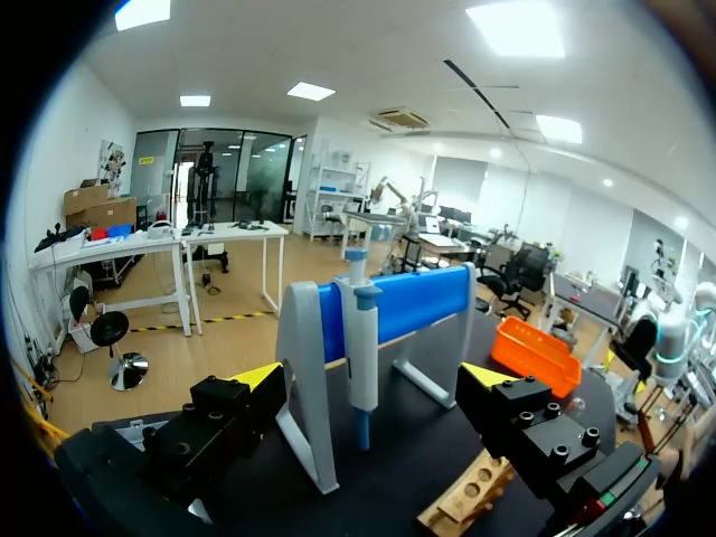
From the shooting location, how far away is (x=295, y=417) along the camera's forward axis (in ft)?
1.089

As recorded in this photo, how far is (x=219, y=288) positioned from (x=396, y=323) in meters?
2.481

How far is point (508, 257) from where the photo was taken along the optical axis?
347.4 cm

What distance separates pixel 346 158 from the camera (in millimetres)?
4339

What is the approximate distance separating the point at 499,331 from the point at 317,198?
4.245m

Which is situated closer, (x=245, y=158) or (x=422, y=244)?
(x=422, y=244)

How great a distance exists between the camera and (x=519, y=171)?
13.556 feet

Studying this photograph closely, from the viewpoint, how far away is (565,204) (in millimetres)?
3450

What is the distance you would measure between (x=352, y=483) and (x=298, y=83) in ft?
12.440

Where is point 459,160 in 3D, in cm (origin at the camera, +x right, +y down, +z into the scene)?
(228.2, -308.2, 525.3)

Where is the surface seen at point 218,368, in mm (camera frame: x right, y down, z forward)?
(-964, 561, 1216)

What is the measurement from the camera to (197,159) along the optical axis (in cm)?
366.1

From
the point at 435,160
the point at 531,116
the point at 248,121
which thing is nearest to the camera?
the point at 531,116

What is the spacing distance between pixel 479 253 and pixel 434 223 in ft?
2.057

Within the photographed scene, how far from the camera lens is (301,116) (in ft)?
13.074

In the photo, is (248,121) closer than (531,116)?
No

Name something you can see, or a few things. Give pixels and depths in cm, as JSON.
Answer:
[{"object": "pipette", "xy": [360, 348], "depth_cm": 18.6}]

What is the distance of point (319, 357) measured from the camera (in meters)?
0.184
